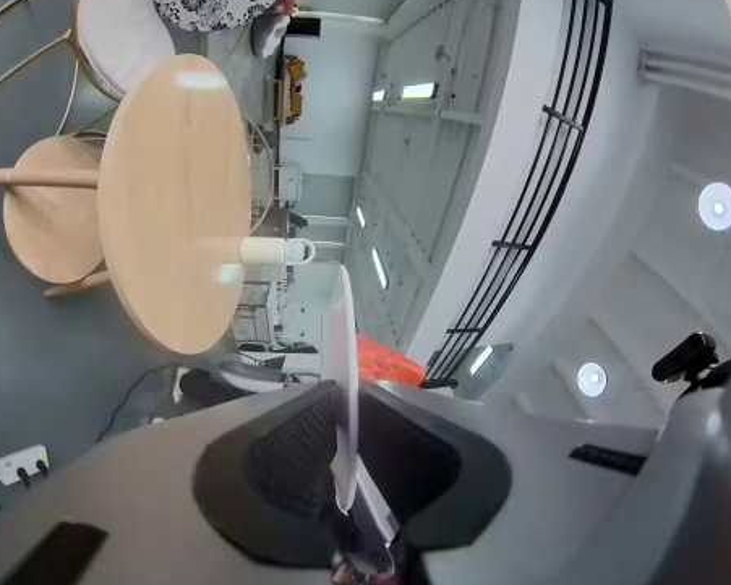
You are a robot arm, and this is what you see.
depth to the spot at pixel <339, 235> = 6.28 m
the spot at pixel <417, 164> depth (from camera) = 3.40 m
depth reading for the spot at pixel <524, 200> = 2.33 m
the spot at pixel <524, 226> depth value = 2.55 m
the spot at pixel <529, 141> / the spot at pixel <524, 200> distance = 0.73 m
